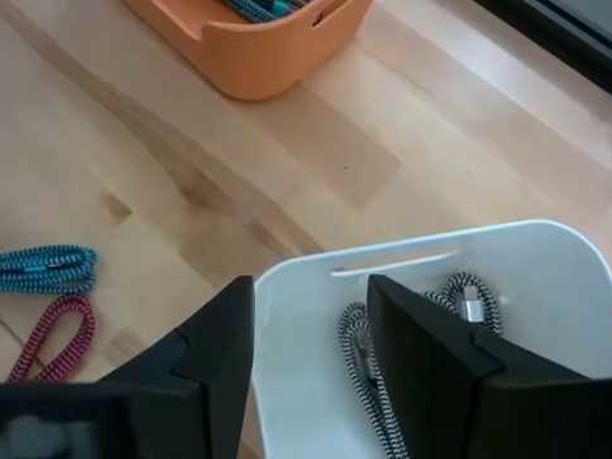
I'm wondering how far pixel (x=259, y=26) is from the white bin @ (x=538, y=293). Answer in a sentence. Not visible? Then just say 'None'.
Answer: The estimated distance from pixel (x=259, y=26) to the white bin @ (x=538, y=293) is 6.7 inches.
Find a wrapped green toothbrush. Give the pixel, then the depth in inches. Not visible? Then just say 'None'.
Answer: None
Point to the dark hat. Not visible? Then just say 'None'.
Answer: None
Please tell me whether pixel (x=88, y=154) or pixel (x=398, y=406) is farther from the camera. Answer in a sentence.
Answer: In terms of distance to the camera, between pixel (x=88, y=154) and pixel (x=398, y=406) the larger belongs to pixel (x=88, y=154).
